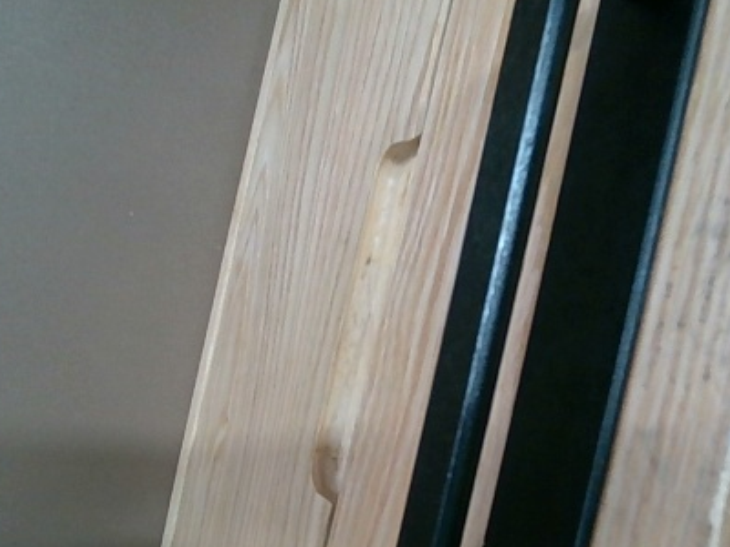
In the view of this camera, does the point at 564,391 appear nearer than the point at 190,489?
Yes

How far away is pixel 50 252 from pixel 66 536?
0.140 metres

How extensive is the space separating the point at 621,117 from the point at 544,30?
0.030 m

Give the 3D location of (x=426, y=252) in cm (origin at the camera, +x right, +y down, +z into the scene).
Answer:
(1.8, -0.6, 21.5)

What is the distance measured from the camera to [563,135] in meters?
0.171

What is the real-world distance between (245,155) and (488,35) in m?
0.185

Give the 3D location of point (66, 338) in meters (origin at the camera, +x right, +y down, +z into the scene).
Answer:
(-0.142, 0.031, 0.332)

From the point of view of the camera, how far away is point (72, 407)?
0.335 metres

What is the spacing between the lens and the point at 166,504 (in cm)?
36.2

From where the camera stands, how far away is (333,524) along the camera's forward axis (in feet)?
0.735

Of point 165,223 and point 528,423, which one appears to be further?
point 165,223

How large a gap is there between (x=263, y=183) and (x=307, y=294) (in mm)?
86

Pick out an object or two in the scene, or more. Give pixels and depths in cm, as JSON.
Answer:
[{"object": "handle", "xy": [493, 349], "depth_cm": 13.6}]

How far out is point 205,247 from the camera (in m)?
0.363

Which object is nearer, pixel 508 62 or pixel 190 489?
pixel 508 62

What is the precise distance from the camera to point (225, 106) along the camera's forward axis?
363 millimetres

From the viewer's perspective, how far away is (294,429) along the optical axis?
26.1 centimetres

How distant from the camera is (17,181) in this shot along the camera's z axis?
31.8 cm
